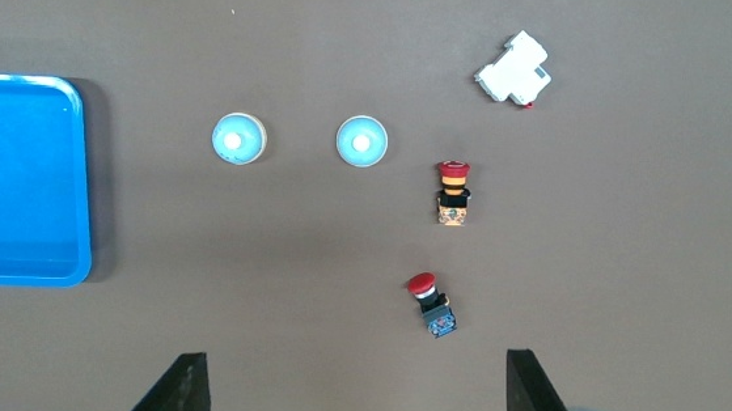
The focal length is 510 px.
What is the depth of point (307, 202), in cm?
65.6
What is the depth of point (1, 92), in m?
0.623
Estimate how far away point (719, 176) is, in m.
0.654
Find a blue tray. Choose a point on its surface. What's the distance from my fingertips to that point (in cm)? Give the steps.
Where the fingertips would meet: at (357, 360), depth: about 16.4 cm
Blue tray: at (28, 183), depth: about 64.5 cm
Ahead = object depth - fingertip depth = 64.5 - 16.4 = 48.1 cm
Right of the fingertips: about -45.5 cm
Down from the fingertips: about -5.0 cm
Distance = sqrt(ahead^2 + right^2 + down^2) = sqrt(48.1^2 + (-45.5)^2 + (-5.0)^2) = 66.4 cm
